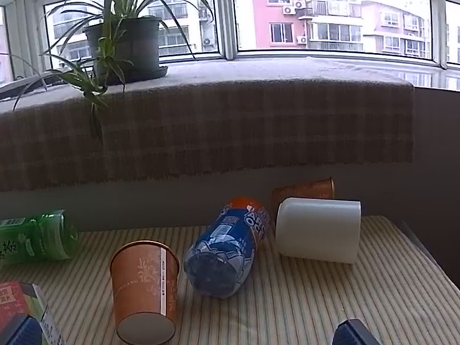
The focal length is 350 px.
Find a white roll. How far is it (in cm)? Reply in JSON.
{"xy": [319, 229], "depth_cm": 37.0}
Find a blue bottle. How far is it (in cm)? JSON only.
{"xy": [228, 252], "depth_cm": 34.0}
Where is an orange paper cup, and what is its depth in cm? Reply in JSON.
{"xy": [145, 295], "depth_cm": 29.6}
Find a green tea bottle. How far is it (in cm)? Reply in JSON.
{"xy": [34, 237], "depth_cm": 42.0}
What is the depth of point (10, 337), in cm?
8.7
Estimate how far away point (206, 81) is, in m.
0.473
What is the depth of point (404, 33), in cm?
108.8
